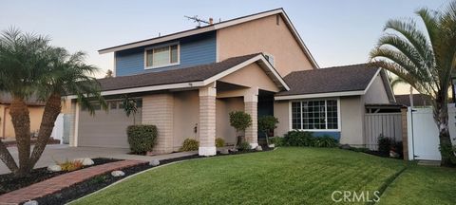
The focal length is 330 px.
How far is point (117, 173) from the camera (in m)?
8.641
